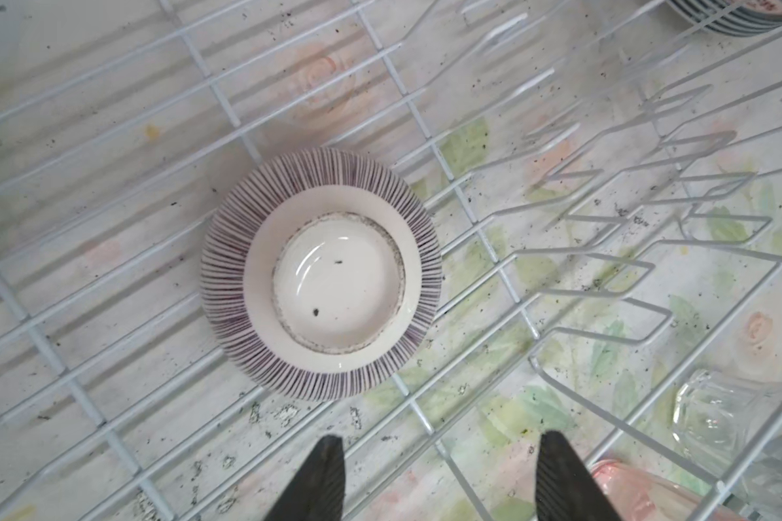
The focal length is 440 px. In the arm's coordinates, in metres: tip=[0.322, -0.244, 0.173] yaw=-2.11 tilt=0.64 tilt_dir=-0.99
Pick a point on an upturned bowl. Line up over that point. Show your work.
Upturned bowl: at (320, 274)
Spot straight below the gripper: (372, 369)
Gap right in the image ≈ -0.022 m
Gap up in the image ≈ 0.036 m
Image right, in the arm's axes = (cos(yaw), sin(yaw)) = (cos(-2.11), sin(-2.11)) = (-0.513, -0.858)
Image up, in the arm's axes = (-sin(yaw), cos(yaw)) = (0.858, -0.513)
Move = gap right * image right + gap up * image up = -0.022 * (-0.513, -0.858) + 0.036 * (0.858, -0.513) = (0.042, 0.000) m
Goal = tip + move = (0.322, -0.244) + (0.042, 0.000) = (0.364, -0.244) m
Length of the move = sqrt(0.042^2 + 0.000^2) = 0.042 m
Lined up already (within 0.02 m)? 0.042 >= 0.02, so no
